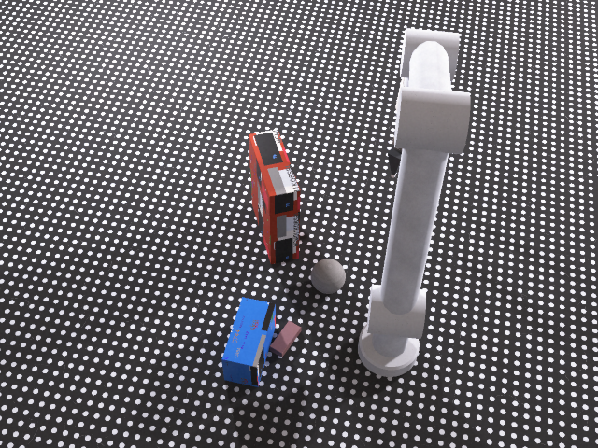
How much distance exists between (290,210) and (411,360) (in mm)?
346

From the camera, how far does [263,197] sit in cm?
142.2

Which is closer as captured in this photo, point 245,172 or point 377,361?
point 377,361

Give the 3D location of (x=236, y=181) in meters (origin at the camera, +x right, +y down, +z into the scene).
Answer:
(-0.134, -0.092, 1.642)

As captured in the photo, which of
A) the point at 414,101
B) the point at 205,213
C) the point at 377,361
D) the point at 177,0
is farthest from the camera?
the point at 177,0

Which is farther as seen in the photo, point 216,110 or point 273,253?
point 216,110

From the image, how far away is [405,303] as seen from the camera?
4.022ft

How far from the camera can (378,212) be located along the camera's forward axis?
62.82 inches

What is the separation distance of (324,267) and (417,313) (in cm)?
24.3

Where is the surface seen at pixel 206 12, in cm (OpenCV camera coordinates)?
(-24.3, -55.8, 200.5)

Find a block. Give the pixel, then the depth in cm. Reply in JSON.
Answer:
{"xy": [285, 339], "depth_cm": 138.8}

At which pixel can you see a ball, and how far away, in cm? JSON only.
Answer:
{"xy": [328, 276], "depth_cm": 142.0}

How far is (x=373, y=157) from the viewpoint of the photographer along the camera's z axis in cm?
169.3

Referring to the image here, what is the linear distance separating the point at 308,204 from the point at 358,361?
14.88 inches

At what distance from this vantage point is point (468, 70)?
73.97 inches

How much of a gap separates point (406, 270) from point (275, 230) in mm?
333

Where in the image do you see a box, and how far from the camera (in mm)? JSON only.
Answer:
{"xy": [275, 196], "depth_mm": 1348}

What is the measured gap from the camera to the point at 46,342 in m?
1.394

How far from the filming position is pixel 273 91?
1.820 meters

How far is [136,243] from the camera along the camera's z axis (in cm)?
153.6
